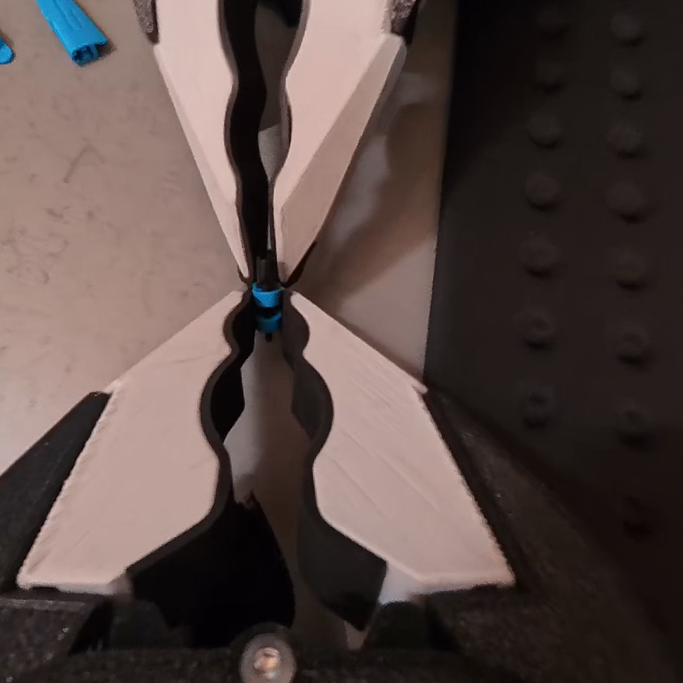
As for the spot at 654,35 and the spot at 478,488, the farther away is the spot at 654,35.
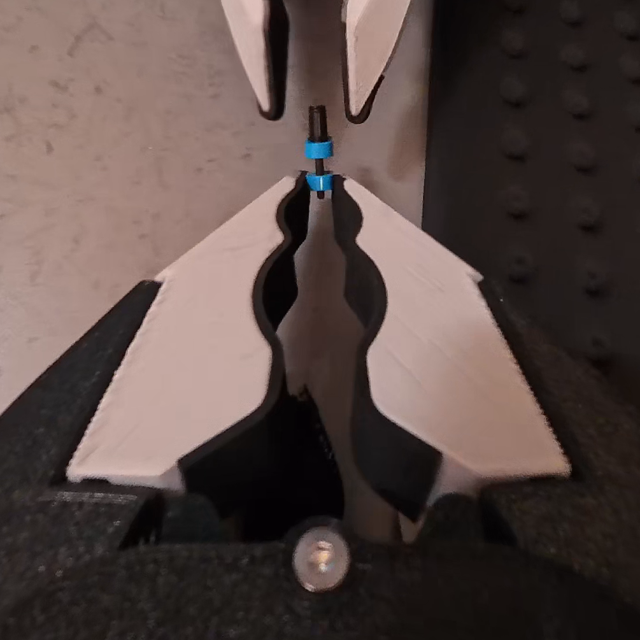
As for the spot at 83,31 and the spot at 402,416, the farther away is the spot at 83,31.
